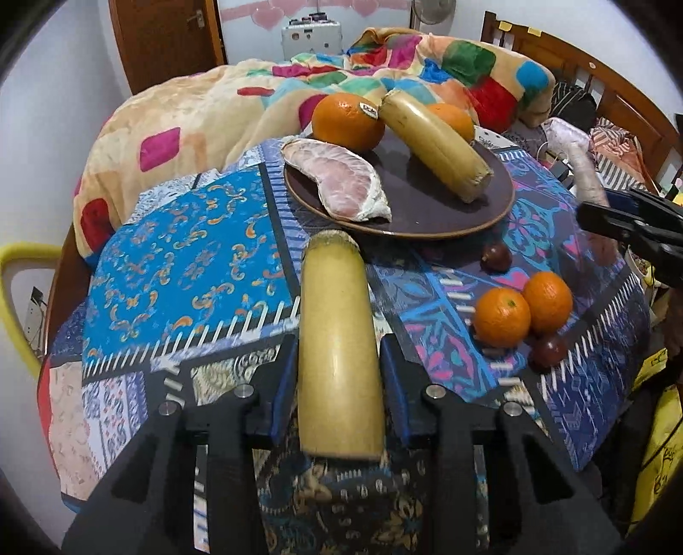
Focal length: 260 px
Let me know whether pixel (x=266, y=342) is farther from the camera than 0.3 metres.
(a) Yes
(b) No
b

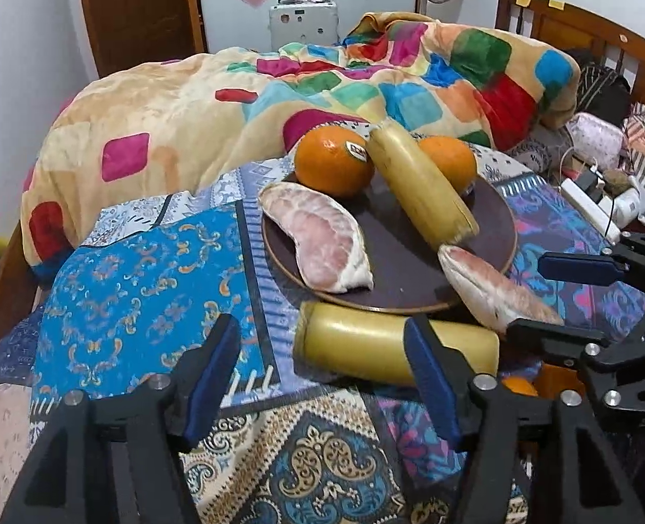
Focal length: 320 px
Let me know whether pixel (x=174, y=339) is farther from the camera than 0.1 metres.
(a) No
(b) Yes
b

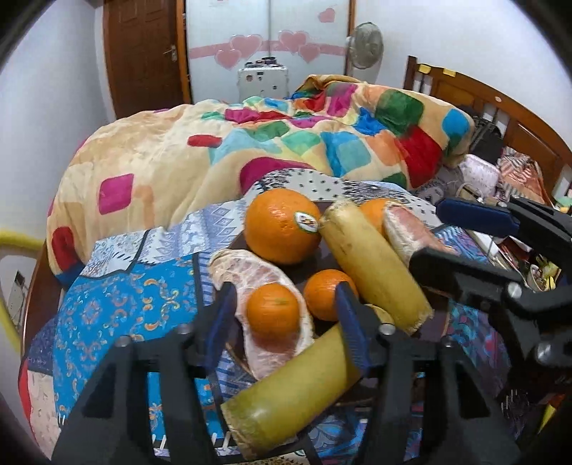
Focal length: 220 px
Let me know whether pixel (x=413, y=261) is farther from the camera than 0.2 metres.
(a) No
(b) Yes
a

